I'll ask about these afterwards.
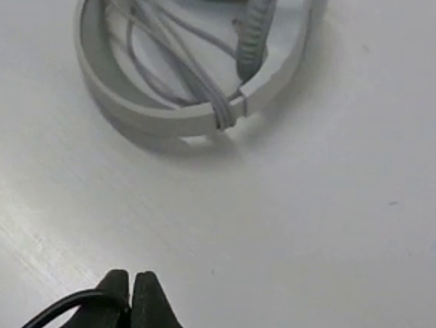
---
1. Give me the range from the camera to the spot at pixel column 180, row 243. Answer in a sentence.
The z-distance from the camera to the spot at pixel column 180, row 243 is 46.3 cm.
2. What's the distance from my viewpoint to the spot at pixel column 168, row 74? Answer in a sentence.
From the look of it, the spot at pixel column 168, row 74 is 52.7 cm from the camera.
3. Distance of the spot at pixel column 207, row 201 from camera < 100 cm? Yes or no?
Yes
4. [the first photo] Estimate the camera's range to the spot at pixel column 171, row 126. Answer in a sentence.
The spot at pixel column 171, row 126 appears at a camera distance of 46.1 cm.
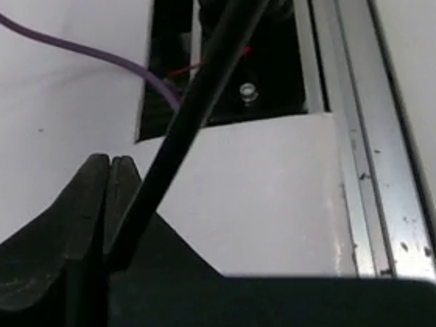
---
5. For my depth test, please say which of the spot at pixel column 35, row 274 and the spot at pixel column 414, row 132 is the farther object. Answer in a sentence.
Depth comparison of the spot at pixel column 35, row 274 and the spot at pixel column 414, row 132: the farther is the spot at pixel column 414, row 132.
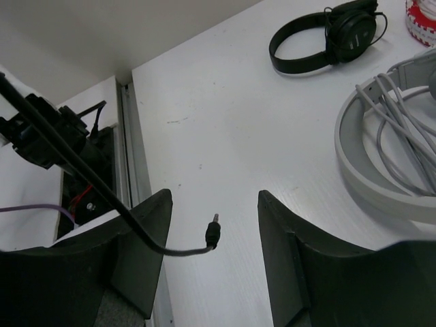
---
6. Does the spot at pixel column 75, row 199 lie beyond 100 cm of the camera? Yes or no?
No
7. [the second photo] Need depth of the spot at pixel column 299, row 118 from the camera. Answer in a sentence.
Measured from the camera, the spot at pixel column 299, row 118 is 38.7 cm away.
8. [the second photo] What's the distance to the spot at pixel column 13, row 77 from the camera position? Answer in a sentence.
The spot at pixel column 13, row 77 sits 48.4 cm from the camera.
